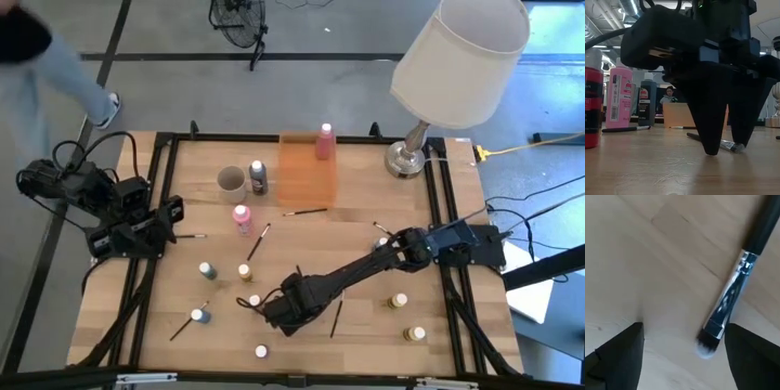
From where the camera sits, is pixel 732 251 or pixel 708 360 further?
pixel 708 360

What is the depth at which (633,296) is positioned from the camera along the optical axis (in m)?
0.105

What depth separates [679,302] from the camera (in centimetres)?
10.8

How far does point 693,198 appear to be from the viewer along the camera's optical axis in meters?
0.091

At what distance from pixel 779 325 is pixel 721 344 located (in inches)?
1.19

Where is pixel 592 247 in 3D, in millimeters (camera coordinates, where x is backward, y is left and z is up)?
(-95, 38, 19)

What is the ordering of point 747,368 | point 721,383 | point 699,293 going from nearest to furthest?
point 747,368
point 699,293
point 721,383

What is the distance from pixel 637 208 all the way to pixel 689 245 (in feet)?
0.086

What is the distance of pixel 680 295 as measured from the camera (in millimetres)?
106

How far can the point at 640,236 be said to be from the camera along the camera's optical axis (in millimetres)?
95

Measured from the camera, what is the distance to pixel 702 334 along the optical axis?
0.374ft

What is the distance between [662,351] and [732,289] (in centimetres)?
4.7

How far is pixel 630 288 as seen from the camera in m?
0.103

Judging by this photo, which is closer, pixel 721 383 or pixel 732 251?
pixel 732 251

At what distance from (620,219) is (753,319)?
0.077 m

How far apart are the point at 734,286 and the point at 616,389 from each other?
0.066 m

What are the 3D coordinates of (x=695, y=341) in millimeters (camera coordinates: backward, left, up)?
(-116, -6, -25)

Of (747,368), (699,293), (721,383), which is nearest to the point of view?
(747,368)

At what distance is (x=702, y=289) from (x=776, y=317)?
0.040 metres

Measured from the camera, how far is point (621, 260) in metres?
0.098

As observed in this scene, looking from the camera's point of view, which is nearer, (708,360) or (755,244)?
(755,244)

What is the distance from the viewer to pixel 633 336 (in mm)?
87

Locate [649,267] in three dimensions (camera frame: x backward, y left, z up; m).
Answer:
(-0.100, 0.015, 0.011)
